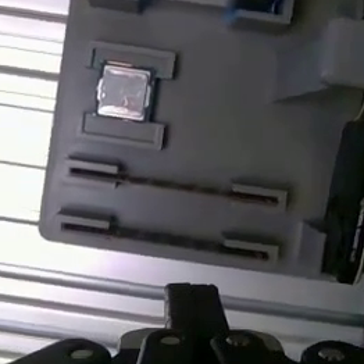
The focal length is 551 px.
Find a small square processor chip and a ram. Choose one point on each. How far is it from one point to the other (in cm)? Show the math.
Small square processor chip: pixel (125, 89), depth ~ 35.4 cm
Ram: pixel (178, 186), depth ~ 36.4 cm
Difference across the image ~ 7.2 cm
Depth difference = 36.4 - 35.4 = 1.0 cm
Straight-line distance = sqrt(difference across the image**2 + depth difference**2) = sqrt(7.2**2 + 1.0**2) = 7.3 cm
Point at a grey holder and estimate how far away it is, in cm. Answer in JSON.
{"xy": [235, 124], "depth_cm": 36.6}
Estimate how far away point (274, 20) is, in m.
0.328
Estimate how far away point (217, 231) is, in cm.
36.9
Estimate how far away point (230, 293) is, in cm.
38.0
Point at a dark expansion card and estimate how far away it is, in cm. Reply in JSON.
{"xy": [353, 199], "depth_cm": 30.6}
